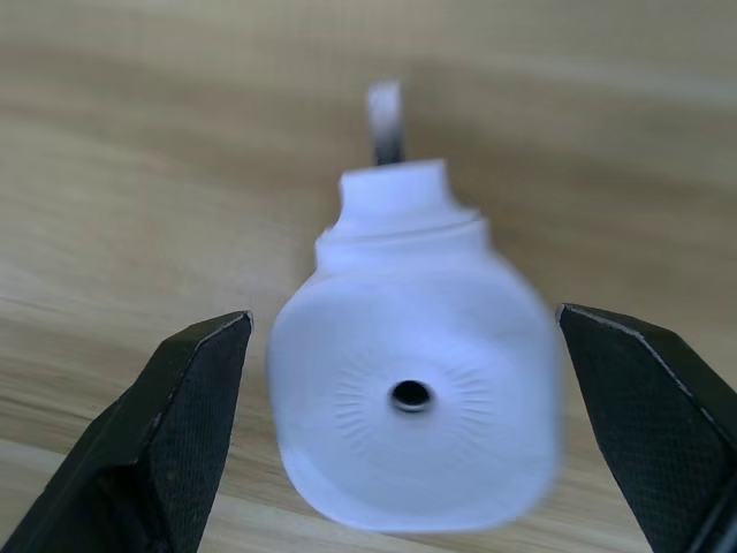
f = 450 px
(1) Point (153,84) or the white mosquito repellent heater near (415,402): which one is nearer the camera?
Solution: It's the white mosquito repellent heater near (415,402).
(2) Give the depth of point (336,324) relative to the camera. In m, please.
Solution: The depth is 0.083 m.
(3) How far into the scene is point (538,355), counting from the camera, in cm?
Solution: Close to 7.9 cm.
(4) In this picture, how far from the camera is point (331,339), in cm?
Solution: Estimated at 8.3 cm.
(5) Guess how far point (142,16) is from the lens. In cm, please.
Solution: I'd say 10.9 cm.
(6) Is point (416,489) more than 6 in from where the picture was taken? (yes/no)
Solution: No.
